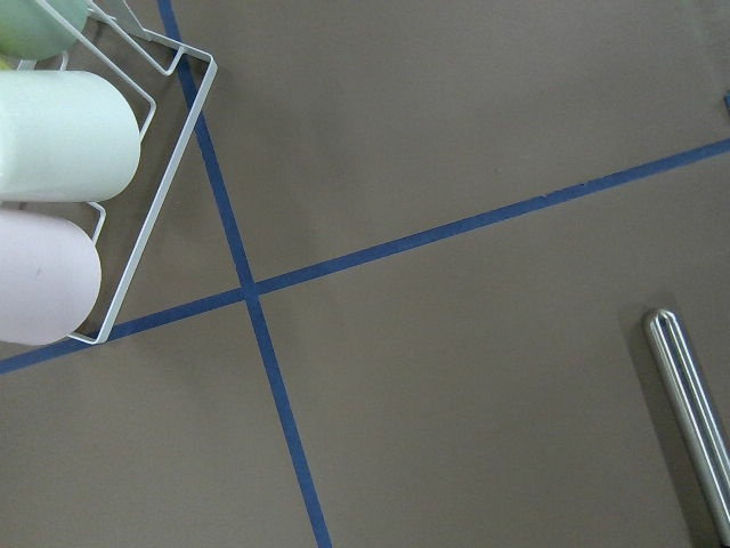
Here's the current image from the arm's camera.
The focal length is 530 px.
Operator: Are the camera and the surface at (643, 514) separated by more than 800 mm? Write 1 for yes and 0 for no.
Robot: 0
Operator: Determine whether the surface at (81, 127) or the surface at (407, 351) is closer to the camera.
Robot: The surface at (81, 127) is the nearer one.
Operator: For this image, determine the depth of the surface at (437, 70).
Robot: About 408 mm.
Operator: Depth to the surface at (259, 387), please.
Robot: It's roughly 387 mm from the lens.
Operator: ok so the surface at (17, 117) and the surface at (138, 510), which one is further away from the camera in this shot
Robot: The surface at (138, 510), it's more distant.
